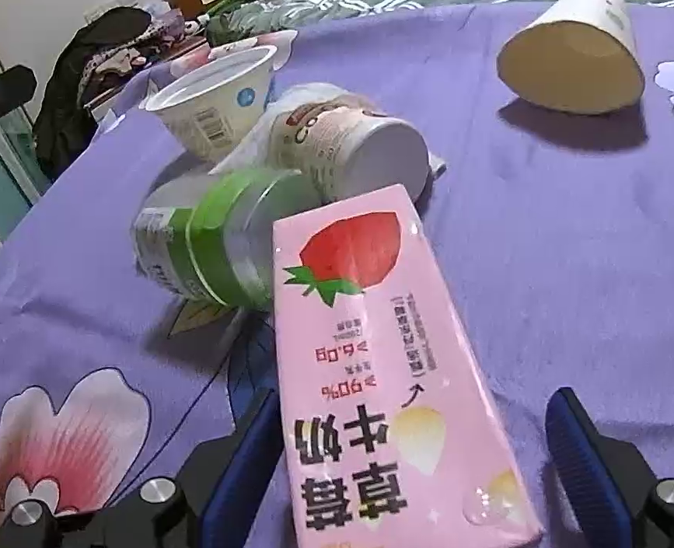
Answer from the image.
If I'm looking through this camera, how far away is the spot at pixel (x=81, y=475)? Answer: 16.6 centimetres
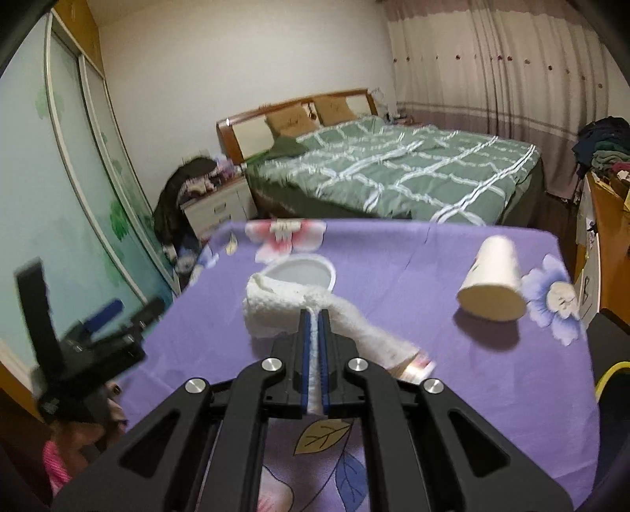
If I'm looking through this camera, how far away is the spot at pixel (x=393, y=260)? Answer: 32.3 centimetres
